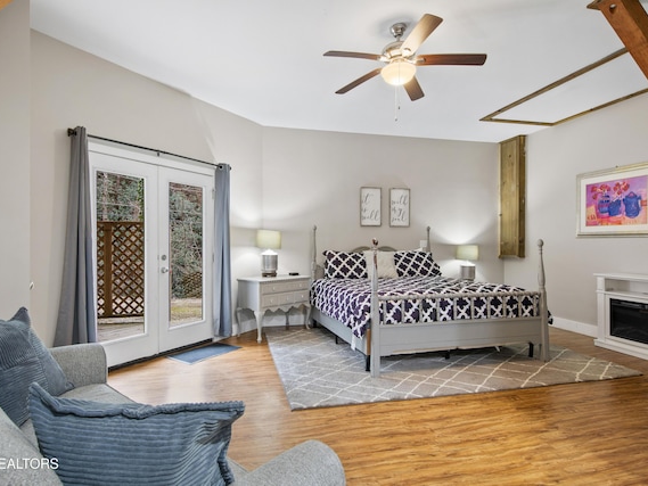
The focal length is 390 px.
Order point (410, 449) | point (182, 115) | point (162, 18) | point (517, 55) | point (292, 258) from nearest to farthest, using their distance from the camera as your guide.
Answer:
point (410, 449) < point (162, 18) < point (517, 55) < point (182, 115) < point (292, 258)

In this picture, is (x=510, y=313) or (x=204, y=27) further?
(x=510, y=313)

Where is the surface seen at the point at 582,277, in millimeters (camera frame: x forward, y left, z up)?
(4902, -3262, -432)

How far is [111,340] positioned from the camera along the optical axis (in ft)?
11.4

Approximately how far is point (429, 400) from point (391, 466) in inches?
37.8

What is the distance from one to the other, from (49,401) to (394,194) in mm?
5380

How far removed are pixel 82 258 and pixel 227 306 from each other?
5.74 ft

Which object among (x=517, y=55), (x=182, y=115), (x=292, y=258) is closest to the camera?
(x=517, y=55)

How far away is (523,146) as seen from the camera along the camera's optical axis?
581 centimetres

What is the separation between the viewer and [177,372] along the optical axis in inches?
136

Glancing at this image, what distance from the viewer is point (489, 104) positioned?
14.7 feet

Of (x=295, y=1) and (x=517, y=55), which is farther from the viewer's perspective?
(x=517, y=55)

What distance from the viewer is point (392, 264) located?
5.15 m

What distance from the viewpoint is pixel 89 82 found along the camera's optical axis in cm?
329

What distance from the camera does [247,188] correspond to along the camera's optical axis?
506 cm

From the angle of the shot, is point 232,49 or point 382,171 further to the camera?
point 382,171

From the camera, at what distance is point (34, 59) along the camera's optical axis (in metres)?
2.93

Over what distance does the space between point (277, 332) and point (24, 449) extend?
4387 mm

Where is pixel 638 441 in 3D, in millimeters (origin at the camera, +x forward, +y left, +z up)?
(2277, -1840, -1161)

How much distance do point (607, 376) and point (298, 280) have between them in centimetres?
327

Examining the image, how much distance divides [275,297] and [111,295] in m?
1.79

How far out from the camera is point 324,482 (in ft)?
2.99

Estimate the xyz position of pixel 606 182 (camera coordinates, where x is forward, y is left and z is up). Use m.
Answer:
(4.59, -3.34, 0.71)
